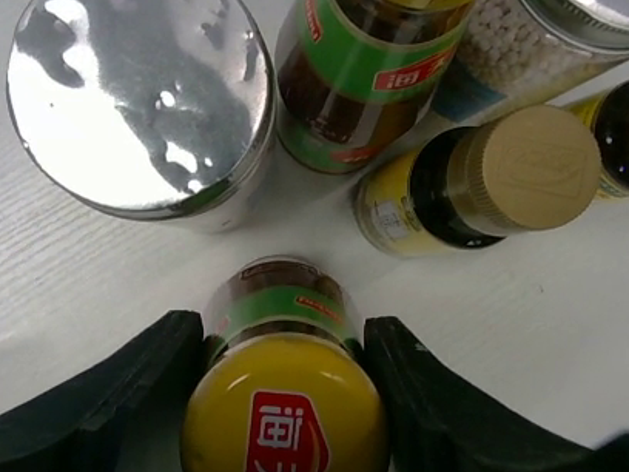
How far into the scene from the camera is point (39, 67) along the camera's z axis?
0.125m

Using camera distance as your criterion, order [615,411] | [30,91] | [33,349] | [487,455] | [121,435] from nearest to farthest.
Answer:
[487,455], [121,435], [30,91], [33,349], [615,411]

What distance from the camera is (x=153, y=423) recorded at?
101 millimetres

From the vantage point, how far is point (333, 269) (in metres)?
0.276

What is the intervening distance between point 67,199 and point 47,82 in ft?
0.504

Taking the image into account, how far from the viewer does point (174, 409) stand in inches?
4.58

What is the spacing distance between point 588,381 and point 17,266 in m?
0.269

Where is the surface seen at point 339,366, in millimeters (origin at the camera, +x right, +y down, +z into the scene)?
(4, 21, 95)

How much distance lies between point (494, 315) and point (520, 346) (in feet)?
0.064

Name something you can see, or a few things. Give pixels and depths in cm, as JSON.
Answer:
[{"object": "silver-lidded jar", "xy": [141, 82], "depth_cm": 12.6}, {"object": "dark sauce bottle", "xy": [287, 443], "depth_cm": 9.3}]

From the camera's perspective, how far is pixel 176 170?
0.128 metres

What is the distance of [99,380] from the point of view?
96 millimetres

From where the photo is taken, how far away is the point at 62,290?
267 millimetres

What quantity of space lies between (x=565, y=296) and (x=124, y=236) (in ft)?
0.677

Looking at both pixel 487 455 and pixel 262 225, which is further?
pixel 262 225

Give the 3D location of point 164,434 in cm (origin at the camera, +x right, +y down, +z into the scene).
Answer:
(-2.8, 3.7, 10.9)

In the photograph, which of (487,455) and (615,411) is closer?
(487,455)

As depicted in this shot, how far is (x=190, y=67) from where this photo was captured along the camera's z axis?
0.419 feet
